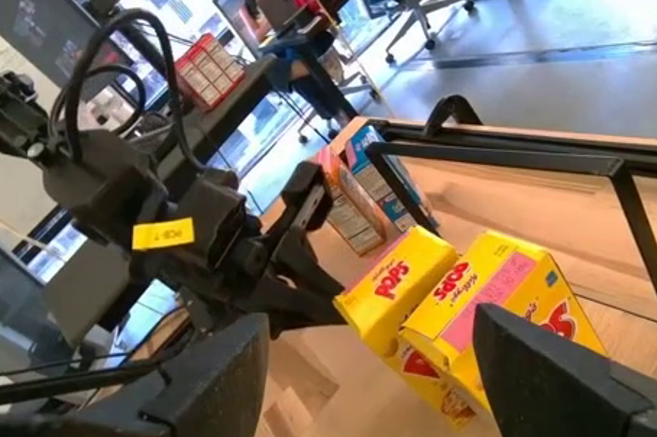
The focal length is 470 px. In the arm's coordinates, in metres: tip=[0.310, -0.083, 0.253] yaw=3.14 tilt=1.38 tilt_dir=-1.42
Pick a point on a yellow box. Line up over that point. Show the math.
Yellow box: pixel (505, 274)
Going straight down, the gripper lands: below the picture
Offset right in the picture: about 0.022 m
Offset up in the picture: about 0.095 m
Picture right, in the arm's axes = (cos(yaw), sin(yaw)) = (cos(3.14), sin(3.14)) = (-1.000, 0.002)
Picture up, in the arm's axes = (-sin(yaw), cos(yaw)) = (-0.002, -1.000)
Move = offset right * picture right + offset up * picture up = 0.022 * (-1.000, 0.002) + 0.095 * (-0.002, -1.000) = (-0.022, -0.095) m
Target = tip + move = (0.310, -0.083) + (-0.022, -0.095) = (0.288, -0.178) m
Distance to move = sqrt((-0.022)^2 + (-0.095)^2) = 0.098 m
Lined up to begin with (within 0.02 m)? 0.098 >= 0.02, so no
